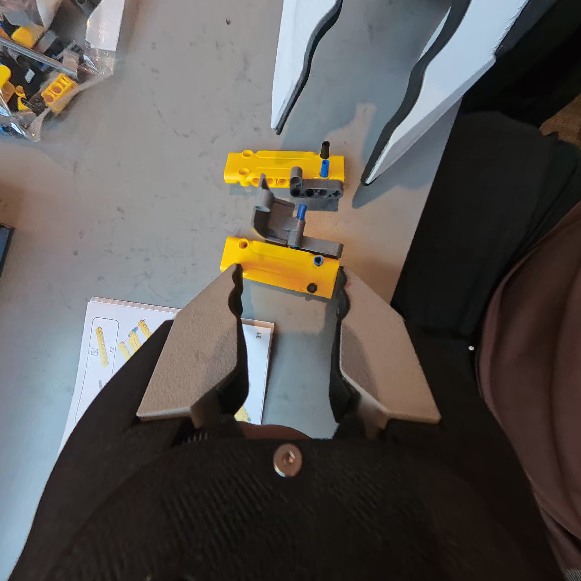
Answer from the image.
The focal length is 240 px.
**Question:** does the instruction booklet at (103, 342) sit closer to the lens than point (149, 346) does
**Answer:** nope

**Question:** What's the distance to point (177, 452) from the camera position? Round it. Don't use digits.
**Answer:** five centimetres

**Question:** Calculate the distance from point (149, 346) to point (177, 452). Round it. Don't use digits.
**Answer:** four centimetres

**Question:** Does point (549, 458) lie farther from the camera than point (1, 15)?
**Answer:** yep

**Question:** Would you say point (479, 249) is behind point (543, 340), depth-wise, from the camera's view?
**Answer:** yep

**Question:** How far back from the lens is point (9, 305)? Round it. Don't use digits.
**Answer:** seventeen centimetres

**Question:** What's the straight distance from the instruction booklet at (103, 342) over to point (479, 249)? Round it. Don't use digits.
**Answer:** thirty-three centimetres

